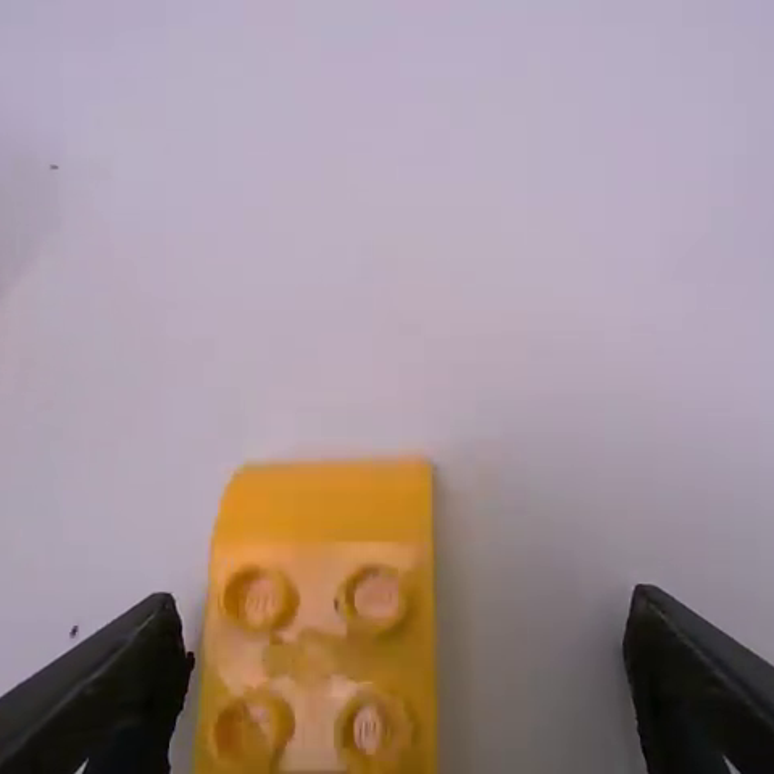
Do you know how far the fingertips are from the yellow block at pixel (x=318, y=640)? I need it in centimeters. Return JSON.
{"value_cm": 1.6}
